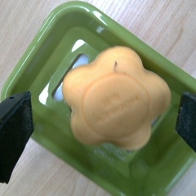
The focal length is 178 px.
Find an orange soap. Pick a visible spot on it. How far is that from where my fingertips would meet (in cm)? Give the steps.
Where the fingertips would meet: at (101, 110), depth: about 11.4 cm
Orange soap: at (117, 97), depth: about 10.0 cm
Forward = object depth - fingertip depth = 10.0 - 11.4 = -1.4 cm
Right of the fingertips: about 0.8 cm
Down from the fingertips: about -0.8 cm
Straight-line distance = sqrt(forward^2 + right^2 + down^2) = sqrt((-1.4)^2 + 0.8^2 + (-0.8)^2) = 1.8 cm
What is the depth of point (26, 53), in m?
0.116
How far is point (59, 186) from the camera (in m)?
0.157
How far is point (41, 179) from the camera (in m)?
0.158
